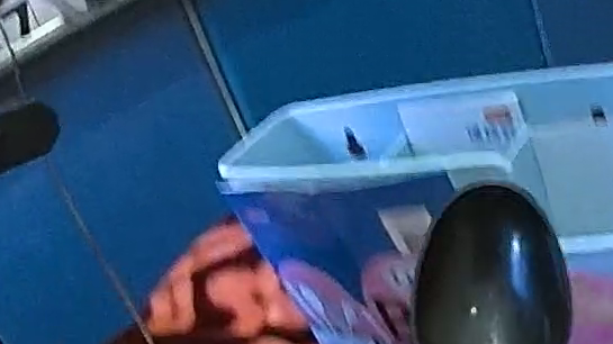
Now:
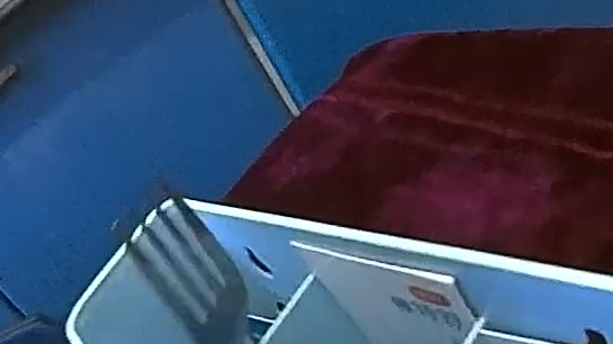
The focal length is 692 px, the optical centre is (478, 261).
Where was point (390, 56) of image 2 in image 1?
hidden
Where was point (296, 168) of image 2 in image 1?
hidden
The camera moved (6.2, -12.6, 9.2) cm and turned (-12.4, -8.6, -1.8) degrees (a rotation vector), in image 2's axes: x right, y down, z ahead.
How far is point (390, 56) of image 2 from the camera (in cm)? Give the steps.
In image 1: hidden, so can't triangulate
Depth ≈ 50.1 cm
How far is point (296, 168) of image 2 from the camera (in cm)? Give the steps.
In image 1: hidden, so can't triangulate
Depth ≈ 43.2 cm
